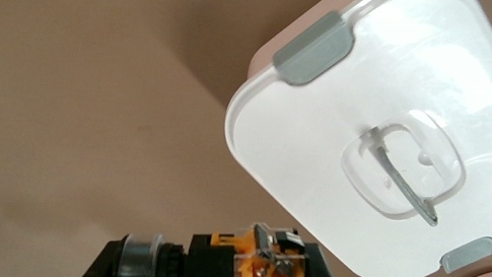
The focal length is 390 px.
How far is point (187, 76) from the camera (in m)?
0.493
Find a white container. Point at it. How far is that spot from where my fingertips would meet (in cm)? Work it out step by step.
Where the fingertips would meet: pixel (212, 271), depth: about 16.4 cm
White container: pixel (389, 126), depth: about 35.0 cm
Forward = object depth - fingertip depth = 35.0 - 16.4 = 18.6 cm
Right of the fingertips: about 14.5 cm
Down from the fingertips: about -5.9 cm
Distance = sqrt(forward^2 + right^2 + down^2) = sqrt(18.6^2 + 14.5^2 + (-5.9)^2) = 24.3 cm
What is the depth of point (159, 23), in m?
0.458
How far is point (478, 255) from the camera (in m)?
0.438
